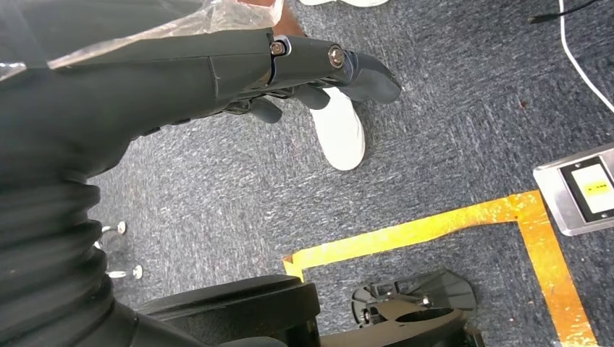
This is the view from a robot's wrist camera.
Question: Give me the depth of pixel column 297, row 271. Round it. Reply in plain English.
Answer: Somewhere near 70 cm.

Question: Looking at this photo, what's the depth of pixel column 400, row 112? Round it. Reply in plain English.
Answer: 63 cm, roughly.

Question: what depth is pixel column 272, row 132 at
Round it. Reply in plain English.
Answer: Around 81 cm.

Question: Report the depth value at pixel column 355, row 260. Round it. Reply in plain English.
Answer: The camera is 63 cm from pixel column 355, row 260.

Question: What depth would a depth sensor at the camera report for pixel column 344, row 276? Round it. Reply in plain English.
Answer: 64 cm.

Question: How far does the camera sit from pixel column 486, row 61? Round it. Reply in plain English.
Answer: 56 cm.

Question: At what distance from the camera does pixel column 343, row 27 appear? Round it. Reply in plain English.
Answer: It's about 74 cm away.

